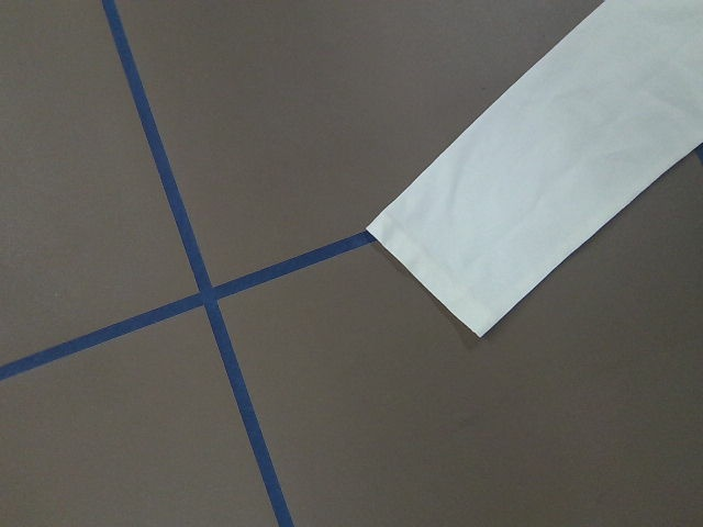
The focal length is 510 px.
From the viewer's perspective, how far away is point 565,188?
0.394 metres

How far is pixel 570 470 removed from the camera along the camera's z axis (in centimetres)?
36.6

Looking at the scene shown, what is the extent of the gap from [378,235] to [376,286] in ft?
0.127

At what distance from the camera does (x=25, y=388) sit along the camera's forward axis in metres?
0.373

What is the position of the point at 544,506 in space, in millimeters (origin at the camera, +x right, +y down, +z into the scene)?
(137, 171, 362)

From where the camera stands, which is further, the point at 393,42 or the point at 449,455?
the point at 393,42

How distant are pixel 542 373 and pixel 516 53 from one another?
254mm

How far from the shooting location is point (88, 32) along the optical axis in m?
0.413

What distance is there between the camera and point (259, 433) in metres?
0.369

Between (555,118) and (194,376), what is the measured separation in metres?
0.340

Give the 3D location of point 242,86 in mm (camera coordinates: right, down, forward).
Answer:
(-87, -144, 407)

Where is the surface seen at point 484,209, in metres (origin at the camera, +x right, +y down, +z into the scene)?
(0.102, -0.044, 0.392)

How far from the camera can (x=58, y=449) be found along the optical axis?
367mm

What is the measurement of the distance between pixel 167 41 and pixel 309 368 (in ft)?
0.934

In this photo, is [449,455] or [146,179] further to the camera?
[146,179]

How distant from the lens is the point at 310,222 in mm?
392

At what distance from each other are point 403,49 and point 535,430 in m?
0.311

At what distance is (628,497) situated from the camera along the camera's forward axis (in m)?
0.363

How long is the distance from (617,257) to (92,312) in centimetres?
39.8

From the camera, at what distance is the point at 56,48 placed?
0.411 meters

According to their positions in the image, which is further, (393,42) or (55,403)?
(393,42)
